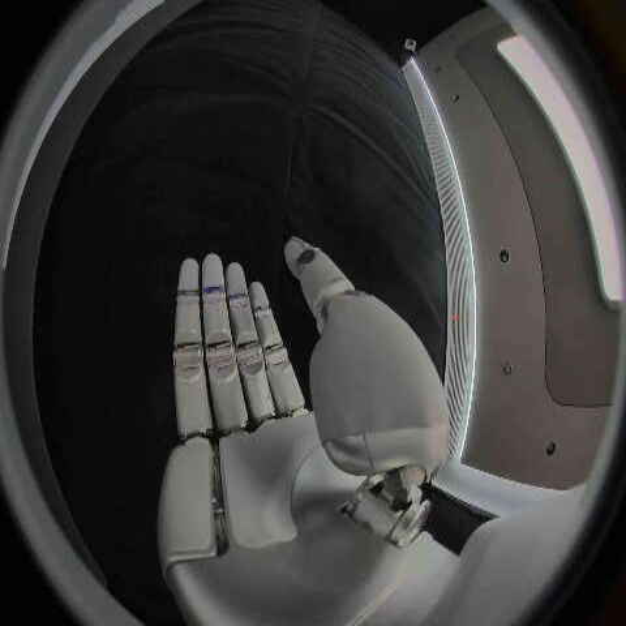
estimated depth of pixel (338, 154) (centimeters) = 58.4
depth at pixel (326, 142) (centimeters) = 56.5
